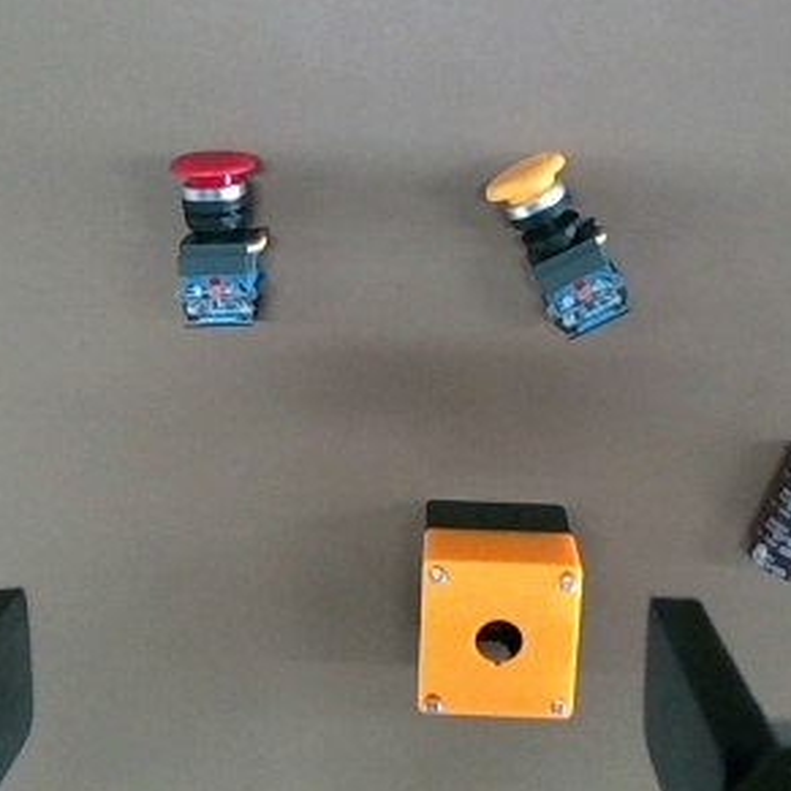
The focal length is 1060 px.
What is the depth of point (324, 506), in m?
0.530
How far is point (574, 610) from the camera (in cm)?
47.2
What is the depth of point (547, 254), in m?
0.482
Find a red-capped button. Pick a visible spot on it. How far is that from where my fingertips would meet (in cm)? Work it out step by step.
Where the fingertips would meet: pixel (348, 623), depth: about 16.4 cm
Red-capped button: pixel (207, 169), depth: about 47.4 cm
Ahead = object depth - fingertip depth = 47.4 - 16.4 = 31.0 cm
Right of the fingertips: about -8.3 cm
Down from the fingertips: about -9.2 cm
Distance = sqrt(ahead^2 + right^2 + down^2) = sqrt(31.0^2 + (-8.3)^2 + (-9.2)^2) = 33.4 cm
